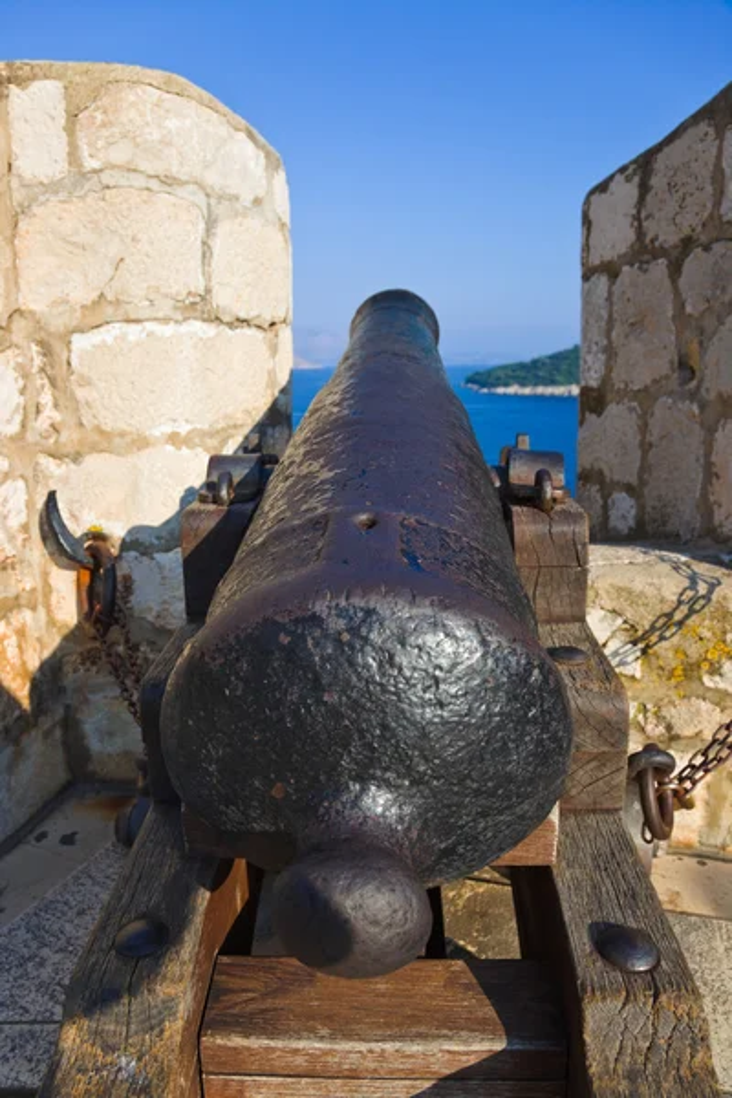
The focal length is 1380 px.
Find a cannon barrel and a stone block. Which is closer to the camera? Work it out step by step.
Cannon barrel: pixel (370, 665), depth: about 185.5 cm
Stone block: pixel (171, 377), depth: about 364.2 cm
Comparison: 185.5 < 364.2
Closer: cannon barrel
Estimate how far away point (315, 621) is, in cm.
186.8
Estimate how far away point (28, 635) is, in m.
3.57
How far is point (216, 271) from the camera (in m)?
3.72
